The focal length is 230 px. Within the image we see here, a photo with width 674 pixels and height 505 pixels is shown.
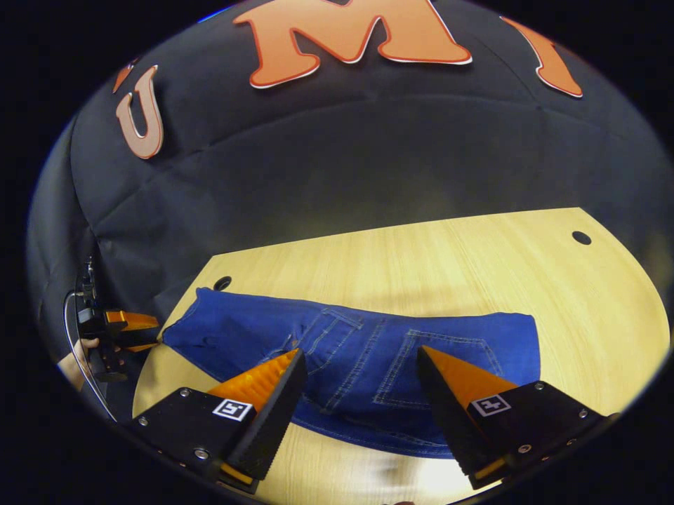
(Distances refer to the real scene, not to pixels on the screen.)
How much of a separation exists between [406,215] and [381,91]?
314 millimetres

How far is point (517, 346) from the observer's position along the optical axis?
184mm

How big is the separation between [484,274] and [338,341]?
0.918ft

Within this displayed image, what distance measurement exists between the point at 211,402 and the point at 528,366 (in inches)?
11.89

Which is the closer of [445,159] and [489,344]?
[489,344]

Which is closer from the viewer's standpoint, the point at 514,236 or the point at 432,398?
the point at 432,398

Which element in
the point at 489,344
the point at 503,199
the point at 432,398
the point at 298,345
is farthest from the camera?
the point at 503,199

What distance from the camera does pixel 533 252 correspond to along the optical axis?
0.327 m

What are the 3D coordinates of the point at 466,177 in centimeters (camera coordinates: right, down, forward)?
(26.6, -18.0, 39.0)

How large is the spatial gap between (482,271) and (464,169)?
235mm

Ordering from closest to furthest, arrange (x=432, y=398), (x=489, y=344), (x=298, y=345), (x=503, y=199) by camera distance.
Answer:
(x=432, y=398) < (x=489, y=344) < (x=298, y=345) < (x=503, y=199)

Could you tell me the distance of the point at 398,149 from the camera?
36.9cm

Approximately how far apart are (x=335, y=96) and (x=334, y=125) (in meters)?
0.064

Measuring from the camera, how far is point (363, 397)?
0.196 meters

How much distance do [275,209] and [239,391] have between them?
483 millimetres

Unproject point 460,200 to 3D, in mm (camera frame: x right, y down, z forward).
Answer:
(276, -134, 441)

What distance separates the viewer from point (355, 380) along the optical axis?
8.65 inches

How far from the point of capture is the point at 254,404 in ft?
0.255

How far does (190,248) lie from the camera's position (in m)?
0.683

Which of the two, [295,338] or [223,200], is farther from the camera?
[223,200]

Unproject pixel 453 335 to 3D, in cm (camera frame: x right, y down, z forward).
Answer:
(14.4, 11.8, 23.8)

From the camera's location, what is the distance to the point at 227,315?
417mm

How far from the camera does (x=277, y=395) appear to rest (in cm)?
8.9
